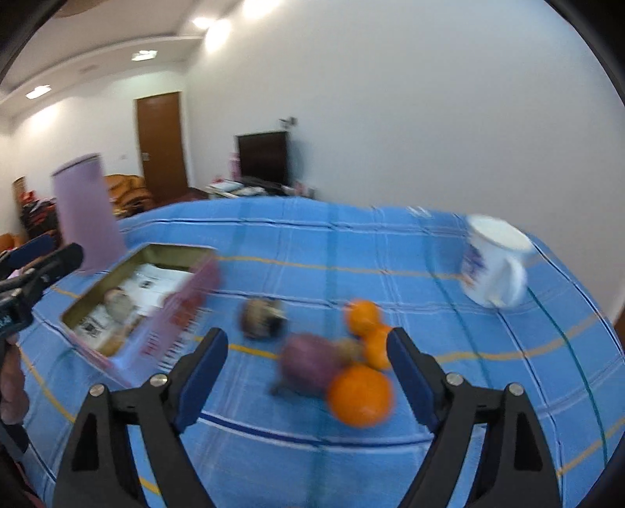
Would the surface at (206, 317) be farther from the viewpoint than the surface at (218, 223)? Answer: no
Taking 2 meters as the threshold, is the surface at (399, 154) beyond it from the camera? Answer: no
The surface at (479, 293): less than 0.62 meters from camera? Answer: yes
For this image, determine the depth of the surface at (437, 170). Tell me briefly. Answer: 1.040 meters from the camera.
